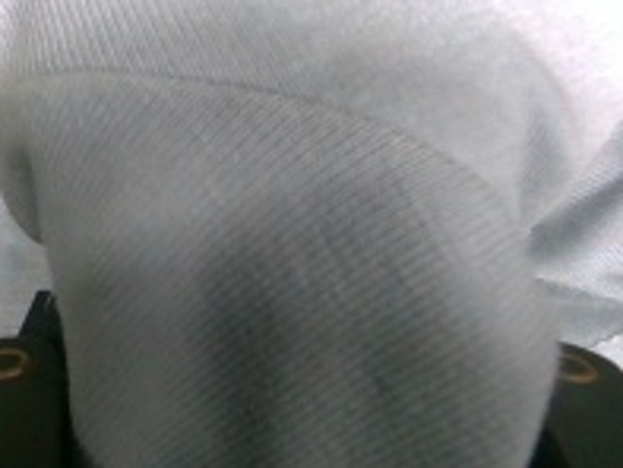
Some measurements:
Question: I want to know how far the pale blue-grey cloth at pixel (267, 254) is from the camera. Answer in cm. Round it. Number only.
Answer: 6

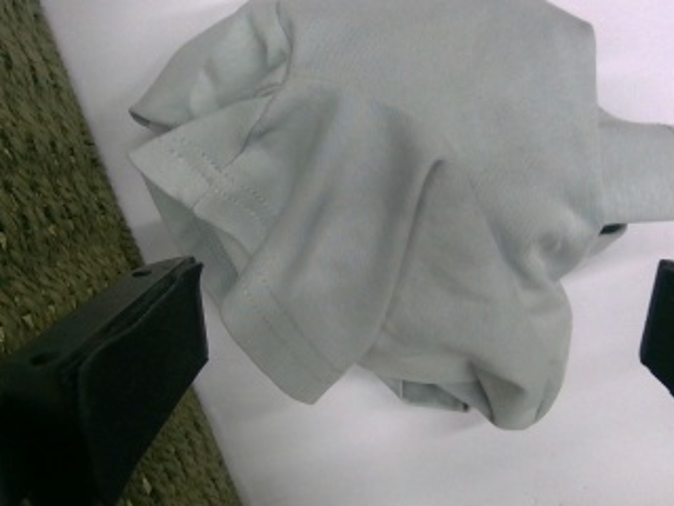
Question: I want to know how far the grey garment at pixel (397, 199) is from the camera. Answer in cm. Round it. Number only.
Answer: 13

